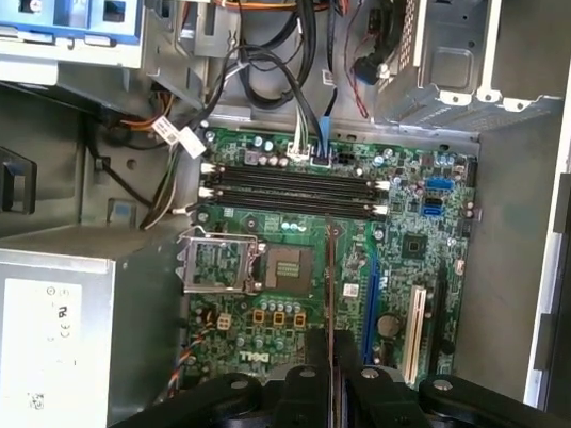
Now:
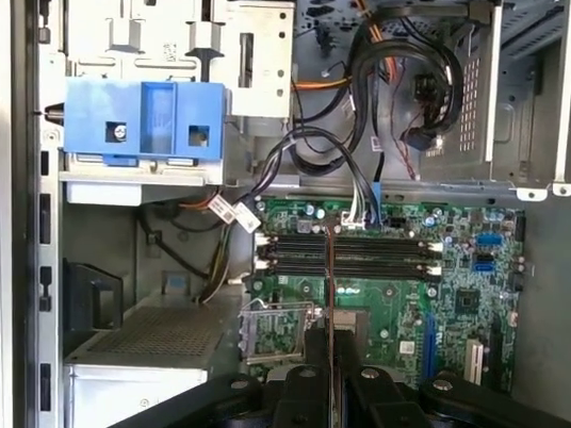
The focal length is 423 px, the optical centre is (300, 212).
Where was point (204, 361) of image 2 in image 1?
[117, 255]
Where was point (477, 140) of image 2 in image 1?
[411, 50]
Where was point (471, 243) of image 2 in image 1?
[420, 185]
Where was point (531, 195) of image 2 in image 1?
[455, 99]
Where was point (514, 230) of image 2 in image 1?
[464, 176]
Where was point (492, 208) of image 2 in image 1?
[444, 152]
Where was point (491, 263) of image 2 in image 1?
[440, 208]
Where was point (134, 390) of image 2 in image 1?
[42, 277]
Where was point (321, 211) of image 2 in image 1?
[269, 143]
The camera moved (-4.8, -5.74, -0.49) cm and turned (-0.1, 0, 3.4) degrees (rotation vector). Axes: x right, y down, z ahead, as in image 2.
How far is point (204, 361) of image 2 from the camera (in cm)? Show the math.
In image 1: (117, 255)
Lens distortion: small
Without the rotation = (117, 255) rotated by (0.1, 0, -3.4) degrees = (120, 265)
Disparity in y = 265 - 361 = -96 px
Pixels from centre = 265 - 212 = 53 px
Depth = (focal length * move down - pixels from centre * move ahead) / disparity = (423 * (-5.74) - 53 * (-0.49)) / (-96) = (-2428.02 - (-25.97)) / (-96) = -2402.05 / (-96) = 25.0 cm
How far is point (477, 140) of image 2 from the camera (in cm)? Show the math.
In image 1: (411, 50)
Lens distortion: small
Without the rotation = (411, 50) rotated by (0.1, 0, -3.4) degrees = (401, 43)
Disparity in y = 43 - 140 = -97 px
Pixels from centre = 43 - 212 = -169 px
Depth = (focal length * move down - pixels from centre * move ahead) / disparity = (423 * (-5.74) - (-169) * (-0.49)) / (-97) = (-2428.02 - 82.81) / (-97) = -2510.83 / (-97) = 25.9 cm
